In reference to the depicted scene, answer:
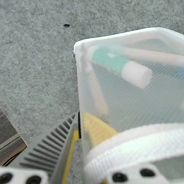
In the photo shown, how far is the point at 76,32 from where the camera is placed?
0.773ft

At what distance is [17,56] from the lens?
0.800 ft

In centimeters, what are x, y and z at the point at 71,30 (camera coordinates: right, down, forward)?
(-2.7, -8.4, 23.5)

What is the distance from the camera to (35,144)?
3.06 inches

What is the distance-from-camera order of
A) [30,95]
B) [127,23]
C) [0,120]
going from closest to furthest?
1. [127,23]
2. [30,95]
3. [0,120]

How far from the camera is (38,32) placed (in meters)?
0.237

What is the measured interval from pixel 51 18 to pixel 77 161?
0.209 metres

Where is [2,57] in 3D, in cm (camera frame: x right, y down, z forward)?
(-12.5, -4.9, 24.5)

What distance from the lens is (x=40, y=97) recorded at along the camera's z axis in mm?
252

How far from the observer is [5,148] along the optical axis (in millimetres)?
1160

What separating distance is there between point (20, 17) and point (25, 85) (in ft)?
0.301

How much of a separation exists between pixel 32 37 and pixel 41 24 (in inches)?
0.87

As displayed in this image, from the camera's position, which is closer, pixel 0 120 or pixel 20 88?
pixel 20 88

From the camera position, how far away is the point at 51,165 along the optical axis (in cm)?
6.9

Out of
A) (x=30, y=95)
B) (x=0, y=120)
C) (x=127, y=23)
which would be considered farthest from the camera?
(x=0, y=120)

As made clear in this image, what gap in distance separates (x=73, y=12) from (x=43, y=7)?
0.133 ft

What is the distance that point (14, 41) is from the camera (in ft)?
0.788

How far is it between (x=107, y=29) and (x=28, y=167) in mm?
207

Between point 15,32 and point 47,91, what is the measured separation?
0.296 feet

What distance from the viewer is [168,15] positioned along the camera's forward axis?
22.9cm

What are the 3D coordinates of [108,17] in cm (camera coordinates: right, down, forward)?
(2.2, -9.8, 23.1)

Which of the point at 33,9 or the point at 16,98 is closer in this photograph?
the point at 33,9

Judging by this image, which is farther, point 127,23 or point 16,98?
point 16,98
